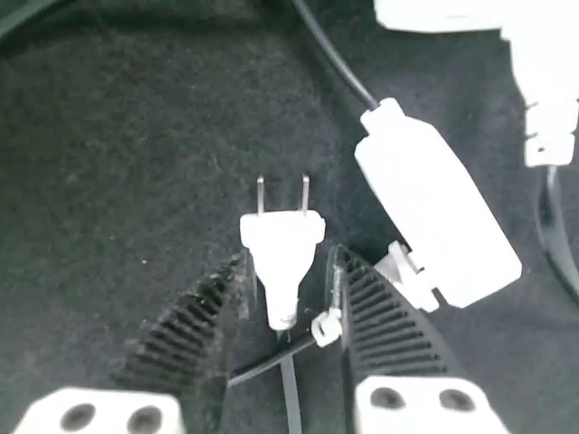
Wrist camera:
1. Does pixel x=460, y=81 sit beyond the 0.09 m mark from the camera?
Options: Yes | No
Yes
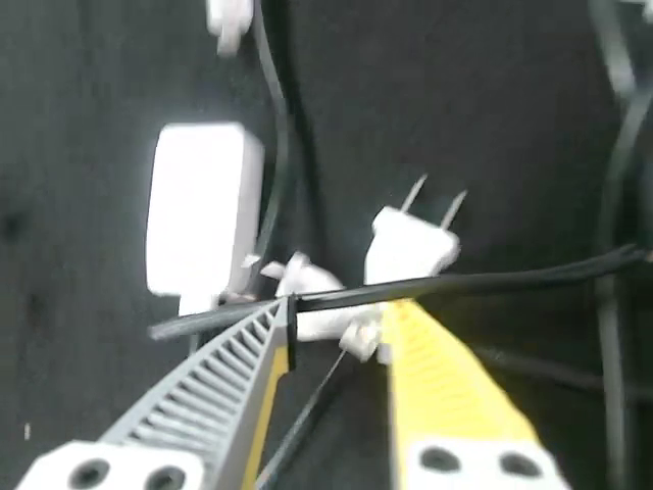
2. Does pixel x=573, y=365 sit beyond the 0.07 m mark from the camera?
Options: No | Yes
Yes
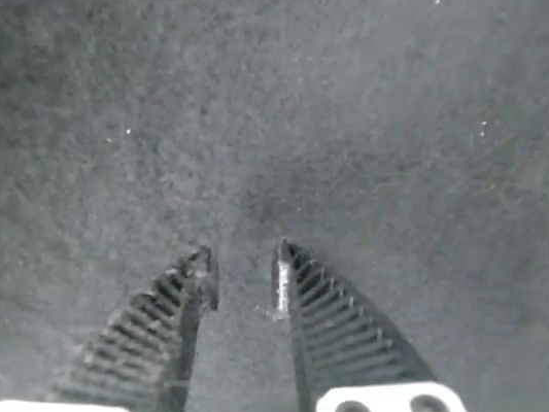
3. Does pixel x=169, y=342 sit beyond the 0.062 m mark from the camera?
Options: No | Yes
Yes
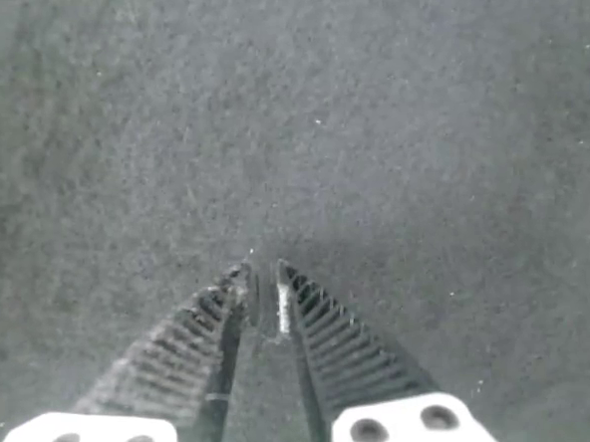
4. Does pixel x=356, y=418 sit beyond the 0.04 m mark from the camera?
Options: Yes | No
Yes
